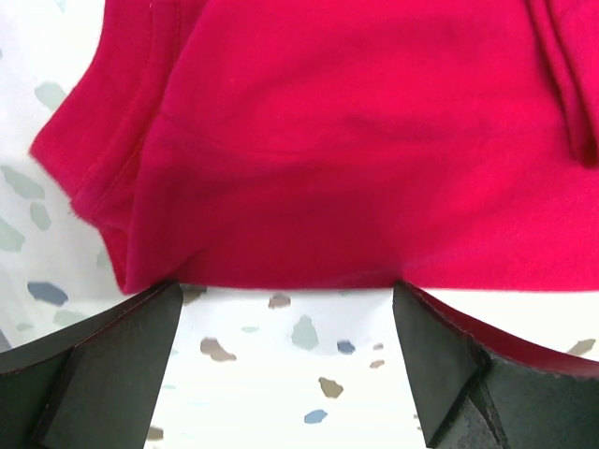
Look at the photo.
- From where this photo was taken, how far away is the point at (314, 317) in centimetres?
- 16.4 cm
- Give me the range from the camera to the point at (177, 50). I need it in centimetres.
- 10.4 cm
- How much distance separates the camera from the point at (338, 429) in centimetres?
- 20.8 cm
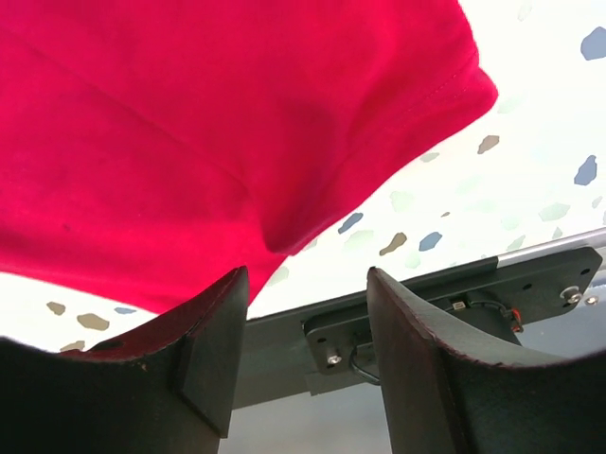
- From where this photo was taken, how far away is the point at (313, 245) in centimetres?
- 19.9 cm
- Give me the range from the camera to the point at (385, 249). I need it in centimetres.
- 21.2 cm
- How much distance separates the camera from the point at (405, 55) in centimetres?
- 13.5 cm
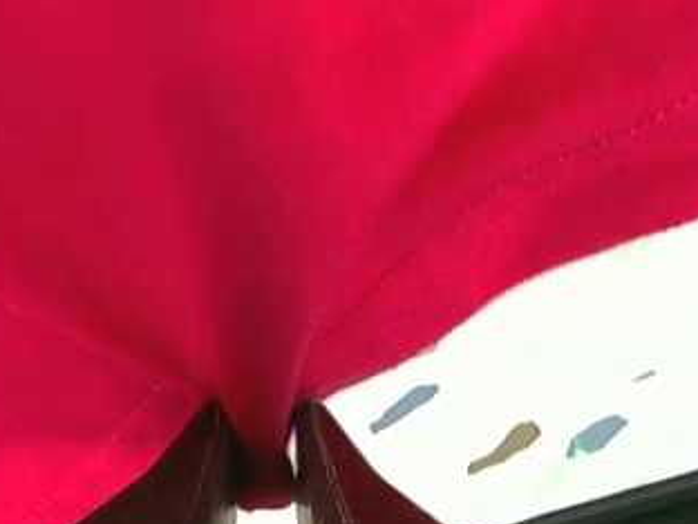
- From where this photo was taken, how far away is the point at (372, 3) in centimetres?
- 10.7 cm
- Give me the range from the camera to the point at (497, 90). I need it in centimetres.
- 12.2 cm
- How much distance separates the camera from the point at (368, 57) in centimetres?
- 11.1 cm
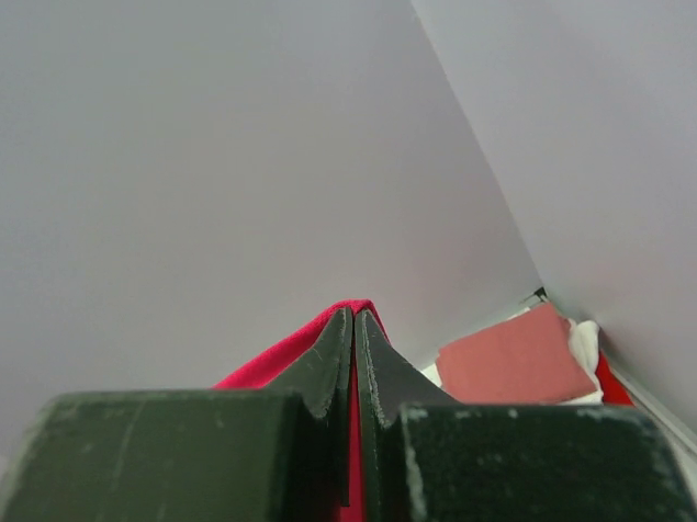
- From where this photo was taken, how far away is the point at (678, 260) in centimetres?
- 43.7 cm
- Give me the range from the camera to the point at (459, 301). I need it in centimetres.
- 95.0 cm
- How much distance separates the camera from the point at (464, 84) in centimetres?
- 71.6 cm
